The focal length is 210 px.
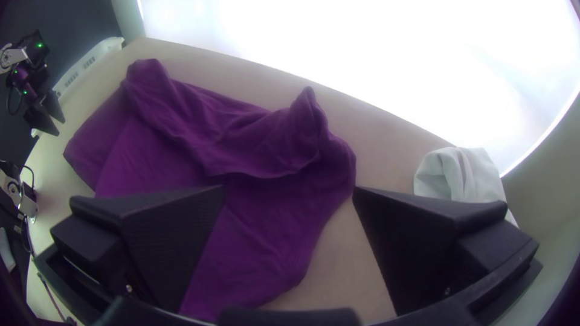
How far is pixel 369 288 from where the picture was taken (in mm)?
200

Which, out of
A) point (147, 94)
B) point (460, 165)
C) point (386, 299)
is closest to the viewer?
point (386, 299)

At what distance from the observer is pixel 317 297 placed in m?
0.196

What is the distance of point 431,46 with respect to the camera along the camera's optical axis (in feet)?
1.336

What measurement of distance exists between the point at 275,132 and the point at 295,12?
17.94 inches

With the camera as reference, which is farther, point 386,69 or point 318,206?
point 386,69

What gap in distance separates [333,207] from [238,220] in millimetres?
125

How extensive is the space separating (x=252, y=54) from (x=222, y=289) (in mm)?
761

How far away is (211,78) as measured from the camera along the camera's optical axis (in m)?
0.417

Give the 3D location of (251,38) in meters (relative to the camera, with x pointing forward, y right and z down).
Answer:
(0.693, -0.144, -0.367)

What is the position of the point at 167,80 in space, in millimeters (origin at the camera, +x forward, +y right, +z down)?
(358, -251, -118)

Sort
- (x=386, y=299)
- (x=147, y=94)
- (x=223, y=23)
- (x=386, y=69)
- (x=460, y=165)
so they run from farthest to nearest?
(x=223, y=23) → (x=386, y=69) → (x=147, y=94) → (x=460, y=165) → (x=386, y=299)

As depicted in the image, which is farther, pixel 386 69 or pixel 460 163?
pixel 386 69

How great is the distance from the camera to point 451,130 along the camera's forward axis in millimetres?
530

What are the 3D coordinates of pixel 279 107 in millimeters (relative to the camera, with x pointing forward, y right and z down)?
(373, -20, -57)

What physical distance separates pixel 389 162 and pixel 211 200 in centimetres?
30.2

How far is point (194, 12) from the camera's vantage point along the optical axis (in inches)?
27.26

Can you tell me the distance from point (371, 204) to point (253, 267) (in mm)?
185

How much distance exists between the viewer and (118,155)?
25.1 centimetres

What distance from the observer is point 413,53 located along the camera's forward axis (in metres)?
0.456

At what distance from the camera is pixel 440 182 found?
0.882 ft

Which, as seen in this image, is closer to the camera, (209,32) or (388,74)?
(388,74)

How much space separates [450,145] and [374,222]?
15.41 inches
